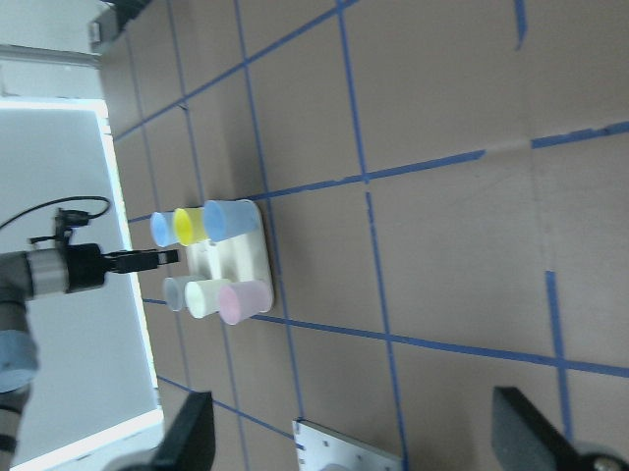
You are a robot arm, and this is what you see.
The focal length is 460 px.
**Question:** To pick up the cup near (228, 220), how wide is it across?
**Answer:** The cup near (228, 220): about 0.066 metres.

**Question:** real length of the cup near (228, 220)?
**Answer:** Best guess, 0.099 metres.

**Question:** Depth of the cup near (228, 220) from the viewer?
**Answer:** That's 0.813 metres.

